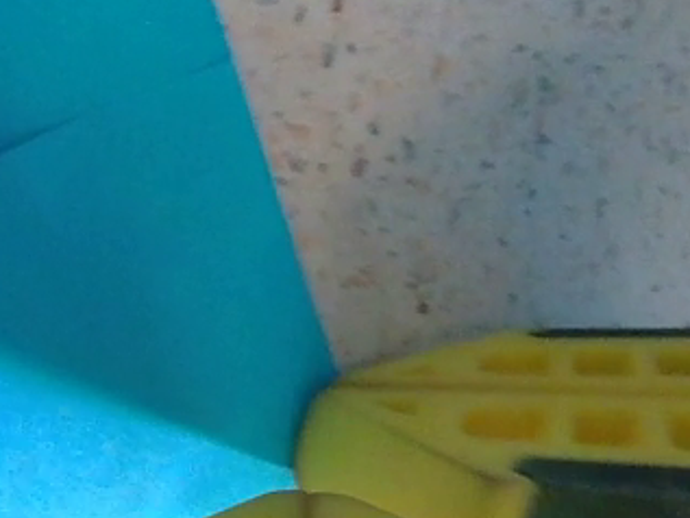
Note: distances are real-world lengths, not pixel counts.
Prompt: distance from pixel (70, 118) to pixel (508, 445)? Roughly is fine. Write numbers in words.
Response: Sixty-three millimetres

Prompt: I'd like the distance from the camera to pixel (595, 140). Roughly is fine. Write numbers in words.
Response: One hundred fifty-nine millimetres

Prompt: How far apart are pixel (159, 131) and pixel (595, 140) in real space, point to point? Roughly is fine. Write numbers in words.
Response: Ninety millimetres

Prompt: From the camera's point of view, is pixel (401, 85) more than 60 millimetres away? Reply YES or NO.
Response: YES

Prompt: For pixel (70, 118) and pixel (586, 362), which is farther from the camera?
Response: Pixel (586, 362)

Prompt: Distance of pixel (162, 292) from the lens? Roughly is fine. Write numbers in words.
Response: One hundred five millimetres

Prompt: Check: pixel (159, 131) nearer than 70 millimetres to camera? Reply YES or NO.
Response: NO

